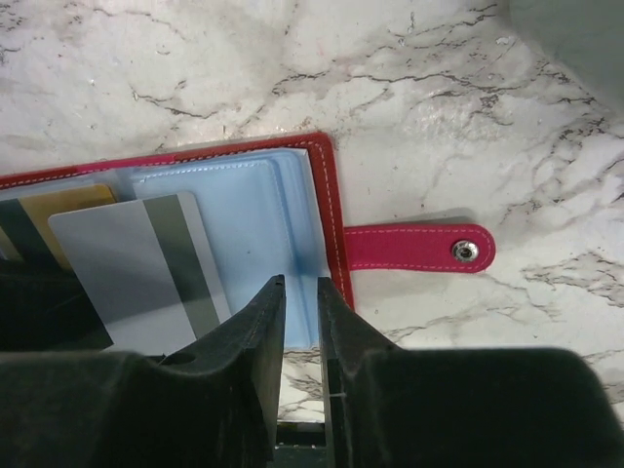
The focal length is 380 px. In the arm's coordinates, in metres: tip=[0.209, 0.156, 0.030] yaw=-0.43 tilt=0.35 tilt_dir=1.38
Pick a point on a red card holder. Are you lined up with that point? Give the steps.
Red card holder: at (329, 209)
Going straight down, the gripper lands at: (303, 268)
Offset right in the picture ≈ 0.010 m
Offset up in the picture ≈ 0.026 m
Picture right, in the arm's axes = (cos(yaw), sin(yaw)) = (cos(-0.43), sin(-0.43)) = (0.909, -0.417)
Picture up, in the arm's axes = (-sin(yaw), cos(yaw)) = (0.417, 0.909)
Move = offset right × picture right + offset up × picture up = 0.010 × (0.909, -0.417) + 0.026 × (0.417, 0.909) = (0.020, 0.019) m
Target = tip + move = (0.209, 0.156) + (0.020, 0.019) = (0.229, 0.175) m
Distance to move = √(0.020² + 0.019²) = 0.028 m
Lined up (within 0.02 m)? 0.028 ≥ 0.02, so no
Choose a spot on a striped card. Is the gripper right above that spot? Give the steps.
Striped card: at (137, 264)
Going straight down, the gripper lands at: (303, 268)
Offset right in the picture ≈ -0.067 m
Offset up in the picture ≈ 0.005 m
Picture right, in the arm's axes = (cos(yaw), sin(yaw)) = (cos(-0.43), sin(-0.43)) = (0.909, -0.417)
Picture up, in the arm's axes = (-sin(yaw), cos(yaw)) = (0.417, 0.909)
Move = offset right × picture right + offset up × picture up = -0.067 × (0.909, -0.417) + 0.005 × (0.417, 0.909) = (-0.059, 0.032) m
Target = tip + move = (0.209, 0.156) + (-0.059, 0.032) = (0.150, 0.188) m
Distance to move = √((-0.059)² + 0.032²) = 0.067 m
Lined up (within 0.02 m)? 0.067 ≥ 0.02, so no
